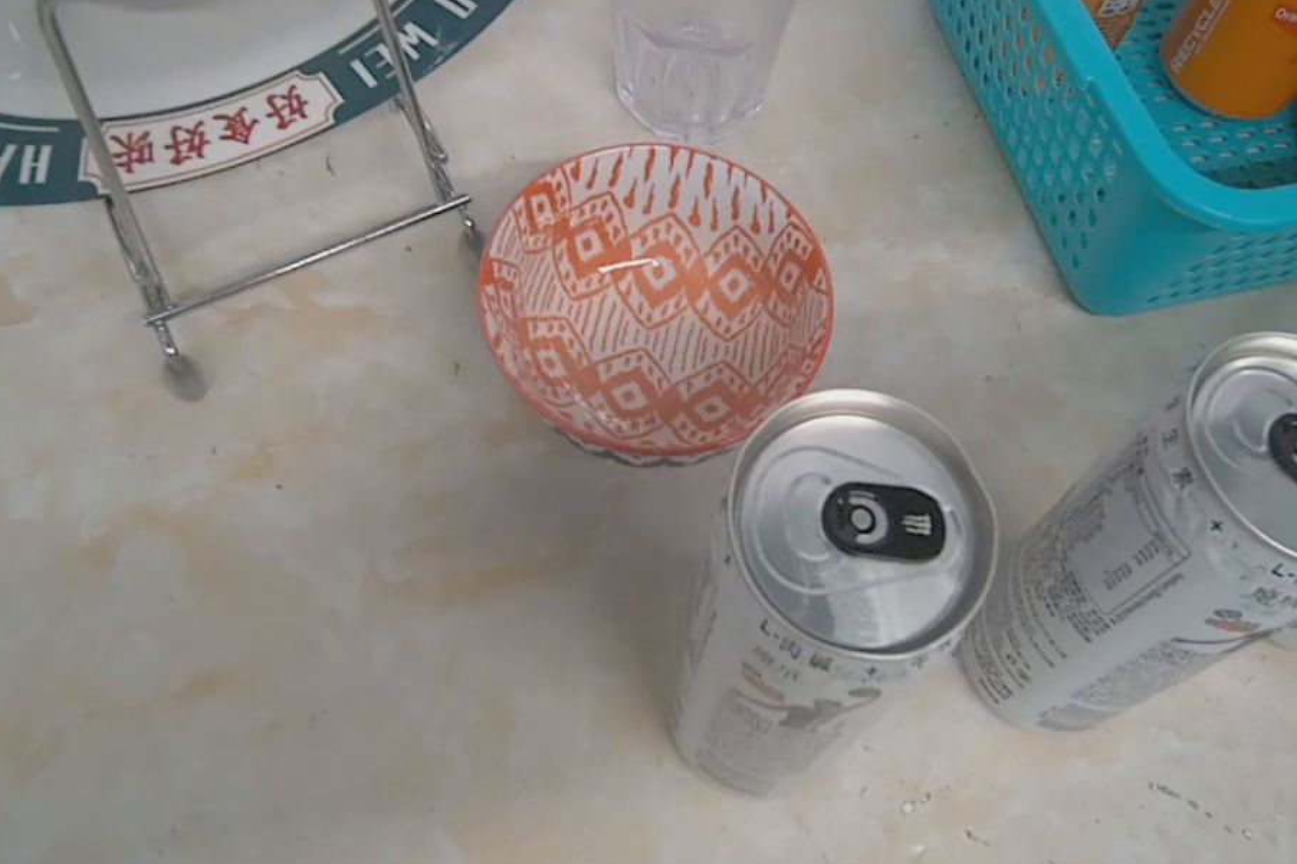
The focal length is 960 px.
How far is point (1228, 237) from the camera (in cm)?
31.9
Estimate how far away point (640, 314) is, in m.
0.357
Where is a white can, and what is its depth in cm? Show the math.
Position in the image: (849, 570)
Edge pixels: (711, 559), (955, 644)
Apparent size = sqrt((955 - 711)**2 + (644 - 559)**2) = 258 px
Physical size ~ 4.8 cm
Depth = focal length * physical size / apparent size = 960 * 4.8 / 258 = 17.9 cm
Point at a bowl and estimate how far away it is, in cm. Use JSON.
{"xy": [657, 288], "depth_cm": 35.9}
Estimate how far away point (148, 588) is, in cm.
30.6
